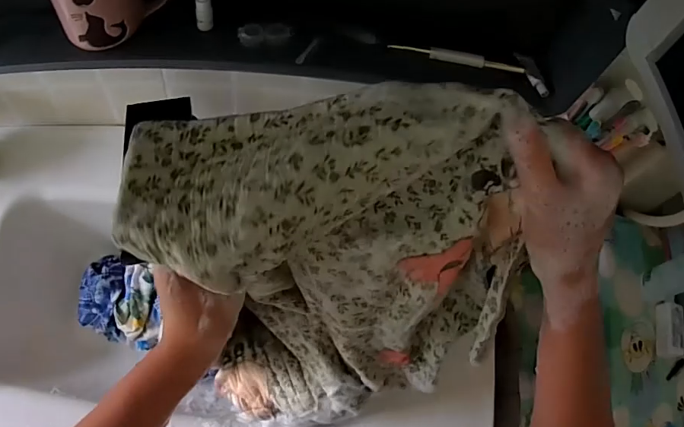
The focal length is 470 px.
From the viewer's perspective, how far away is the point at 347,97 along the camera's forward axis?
0.831 feet

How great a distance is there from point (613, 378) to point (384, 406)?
42.5 cm

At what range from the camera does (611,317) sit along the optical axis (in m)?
0.700

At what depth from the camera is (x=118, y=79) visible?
551mm

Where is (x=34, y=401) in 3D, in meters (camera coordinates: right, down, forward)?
(-0.424, 0.252, 0.505)

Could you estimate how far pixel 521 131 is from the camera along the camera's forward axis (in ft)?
0.761

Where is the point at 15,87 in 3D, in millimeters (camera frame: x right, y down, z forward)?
(-461, -198, 536)

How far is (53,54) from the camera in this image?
0.389 m

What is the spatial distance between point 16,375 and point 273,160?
1.851 ft

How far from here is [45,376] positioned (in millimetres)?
537

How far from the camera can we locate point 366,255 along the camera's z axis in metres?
0.322

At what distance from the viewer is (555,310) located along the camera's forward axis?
10.89 inches

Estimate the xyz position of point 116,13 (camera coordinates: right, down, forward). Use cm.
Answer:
(-19.8, -18.8, 36.2)

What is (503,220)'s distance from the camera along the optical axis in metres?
0.288

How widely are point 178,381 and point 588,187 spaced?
0.937ft
